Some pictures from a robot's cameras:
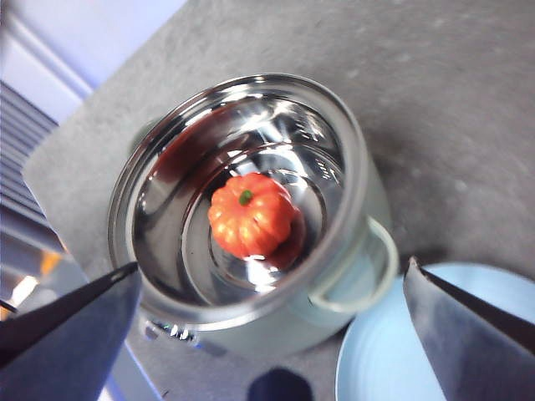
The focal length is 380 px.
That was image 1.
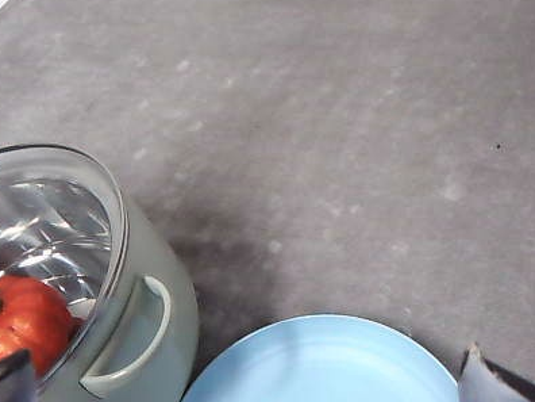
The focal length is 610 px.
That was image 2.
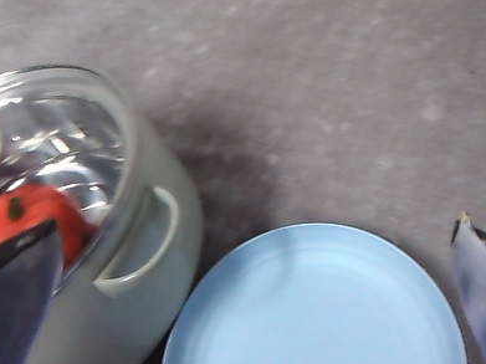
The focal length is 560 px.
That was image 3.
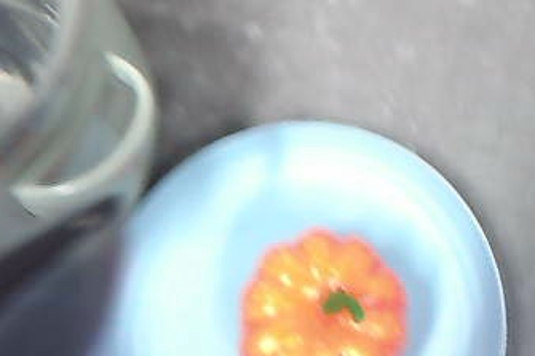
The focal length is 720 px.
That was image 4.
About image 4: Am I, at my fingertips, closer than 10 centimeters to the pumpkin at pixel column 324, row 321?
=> No.
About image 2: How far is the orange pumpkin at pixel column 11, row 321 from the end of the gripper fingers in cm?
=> 31.3 centimeters, roughly.
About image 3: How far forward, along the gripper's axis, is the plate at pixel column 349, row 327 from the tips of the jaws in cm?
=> Estimated 19.9 centimeters.
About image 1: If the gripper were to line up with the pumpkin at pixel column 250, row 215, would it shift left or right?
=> Left, judging by the image.
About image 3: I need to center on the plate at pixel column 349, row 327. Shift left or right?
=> Right, I think.
